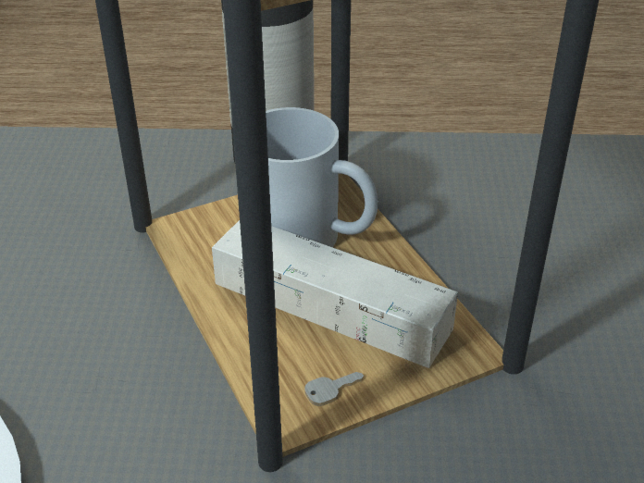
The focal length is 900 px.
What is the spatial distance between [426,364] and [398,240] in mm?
140

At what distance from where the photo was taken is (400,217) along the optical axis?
768mm

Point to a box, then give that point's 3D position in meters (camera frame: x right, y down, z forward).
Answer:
(348,294), at (0.018, 0.037, 0.631)

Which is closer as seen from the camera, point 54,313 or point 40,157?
point 54,313

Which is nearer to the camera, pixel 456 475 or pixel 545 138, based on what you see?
pixel 545 138

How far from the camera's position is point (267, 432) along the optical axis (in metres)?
0.54

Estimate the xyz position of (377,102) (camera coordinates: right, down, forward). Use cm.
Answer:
(14.6, -36.4, 235.0)

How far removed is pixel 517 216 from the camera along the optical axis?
0.77 meters

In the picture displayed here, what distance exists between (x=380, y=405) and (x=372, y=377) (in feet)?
0.08

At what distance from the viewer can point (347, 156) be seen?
0.81 metres

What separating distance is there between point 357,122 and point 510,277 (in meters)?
1.60

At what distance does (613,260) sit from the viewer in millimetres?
725

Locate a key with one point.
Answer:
(328, 388)

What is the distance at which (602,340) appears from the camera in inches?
25.87

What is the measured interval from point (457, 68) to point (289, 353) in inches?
77.64

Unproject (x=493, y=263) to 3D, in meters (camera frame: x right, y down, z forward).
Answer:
(0.137, 0.017, 0.722)

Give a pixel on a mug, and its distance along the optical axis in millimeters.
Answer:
(312, 177), 666 millimeters

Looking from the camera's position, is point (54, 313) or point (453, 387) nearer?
point (453, 387)

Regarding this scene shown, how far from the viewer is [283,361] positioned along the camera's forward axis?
634mm

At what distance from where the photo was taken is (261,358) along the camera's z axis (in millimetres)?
502
